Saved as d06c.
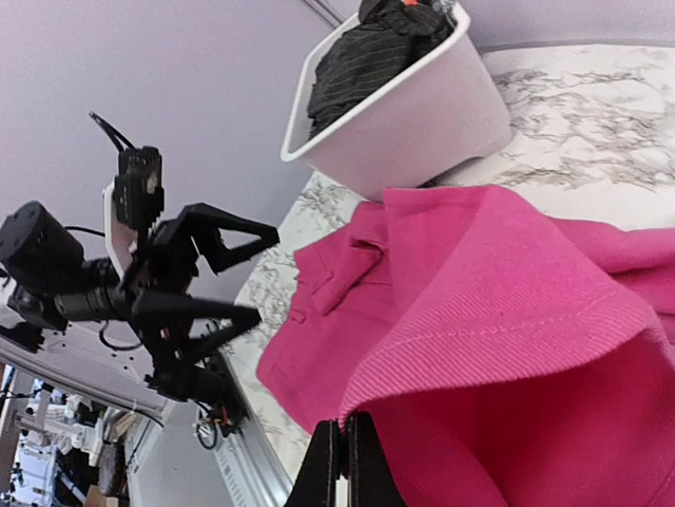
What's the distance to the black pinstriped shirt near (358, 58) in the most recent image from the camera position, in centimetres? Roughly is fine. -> About 38 centimetres.
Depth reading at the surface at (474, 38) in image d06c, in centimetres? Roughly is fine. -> The depth is 53 centimetres.
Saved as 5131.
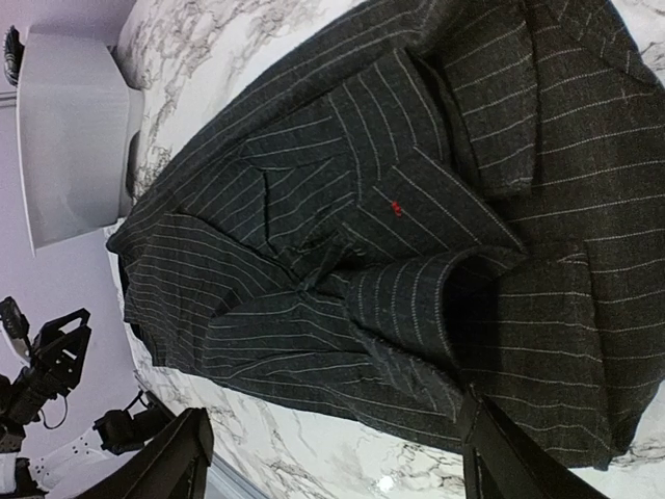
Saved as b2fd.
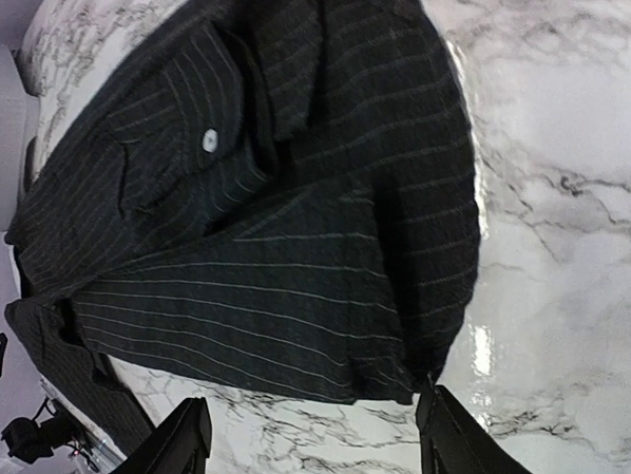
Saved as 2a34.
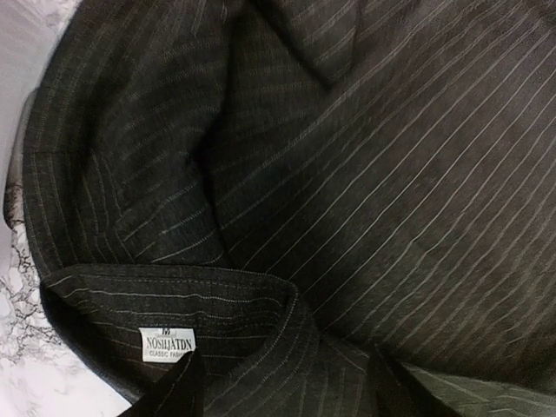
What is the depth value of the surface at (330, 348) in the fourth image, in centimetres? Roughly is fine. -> Somewhere near 15 centimetres.
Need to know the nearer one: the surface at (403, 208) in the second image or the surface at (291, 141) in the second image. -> The nearer one is the surface at (403, 208) in the second image.
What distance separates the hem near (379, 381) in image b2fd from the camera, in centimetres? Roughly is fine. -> Around 14 centimetres.
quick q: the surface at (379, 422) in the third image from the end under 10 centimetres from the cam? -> no
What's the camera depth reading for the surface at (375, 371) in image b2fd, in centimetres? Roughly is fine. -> Depth: 14 centimetres.
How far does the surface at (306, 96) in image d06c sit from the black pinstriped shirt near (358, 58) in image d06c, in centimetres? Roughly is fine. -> ~17 centimetres
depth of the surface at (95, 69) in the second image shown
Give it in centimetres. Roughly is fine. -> About 38 centimetres from the camera.
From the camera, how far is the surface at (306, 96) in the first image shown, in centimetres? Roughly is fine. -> It's 54 centimetres away.
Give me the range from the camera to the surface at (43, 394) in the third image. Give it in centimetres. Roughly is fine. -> I'd estimate 70 centimetres.
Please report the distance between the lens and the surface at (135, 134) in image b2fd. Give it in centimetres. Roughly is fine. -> Somewhere near 21 centimetres.
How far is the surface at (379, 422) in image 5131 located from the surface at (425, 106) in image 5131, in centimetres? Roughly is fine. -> Best guess: 16 centimetres.
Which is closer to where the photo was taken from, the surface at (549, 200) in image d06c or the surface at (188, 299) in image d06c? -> The surface at (188, 299) in image d06c.
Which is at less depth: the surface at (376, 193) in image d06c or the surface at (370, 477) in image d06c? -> The surface at (370, 477) in image d06c is closer.
